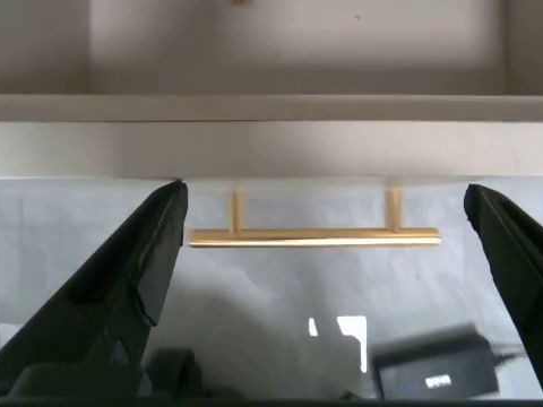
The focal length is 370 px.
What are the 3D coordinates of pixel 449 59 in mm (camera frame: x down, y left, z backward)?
(-104, -128, -255)

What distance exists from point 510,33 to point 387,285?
0.650ft

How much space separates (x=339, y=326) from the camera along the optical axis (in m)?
0.270

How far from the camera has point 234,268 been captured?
0.284 m

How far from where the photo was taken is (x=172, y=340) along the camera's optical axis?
295 millimetres

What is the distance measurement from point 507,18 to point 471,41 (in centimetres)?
2.9

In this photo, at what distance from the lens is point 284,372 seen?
275mm

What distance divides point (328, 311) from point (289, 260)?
4.8cm

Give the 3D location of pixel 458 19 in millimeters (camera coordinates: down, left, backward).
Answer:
(-132, -134, -254)

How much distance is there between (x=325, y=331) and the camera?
272mm

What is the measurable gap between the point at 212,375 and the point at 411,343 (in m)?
0.150

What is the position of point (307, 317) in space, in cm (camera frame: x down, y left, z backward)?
(8.4, -2.6, -27.1)

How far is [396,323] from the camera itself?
265mm

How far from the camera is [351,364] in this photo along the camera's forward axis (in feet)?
0.896

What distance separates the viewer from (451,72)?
256 millimetres

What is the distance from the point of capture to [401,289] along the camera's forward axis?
0.267 m

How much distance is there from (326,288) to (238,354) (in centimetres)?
8.3
